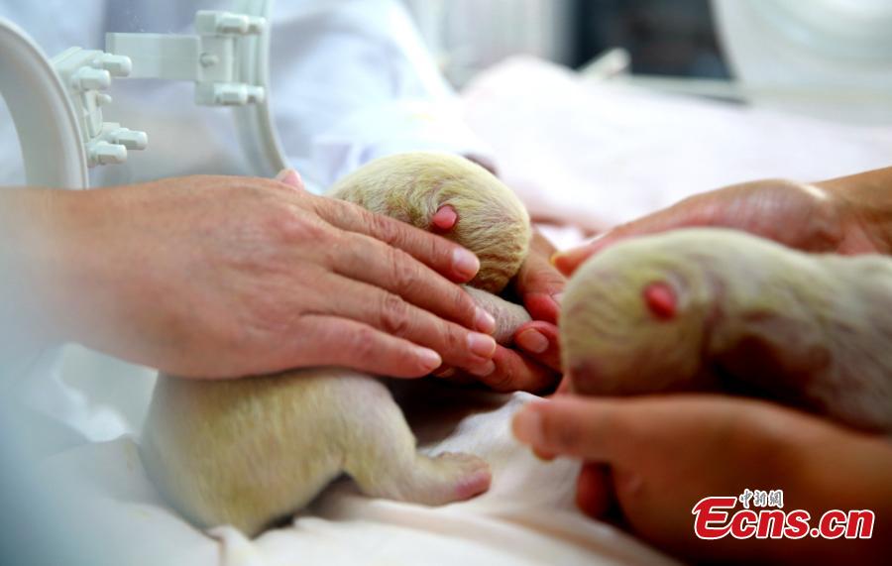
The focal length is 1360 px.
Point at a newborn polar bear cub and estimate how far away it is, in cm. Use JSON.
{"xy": [337, 405], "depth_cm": 52.9}
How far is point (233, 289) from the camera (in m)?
0.54
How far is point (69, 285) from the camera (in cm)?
53.4
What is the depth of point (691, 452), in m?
0.48
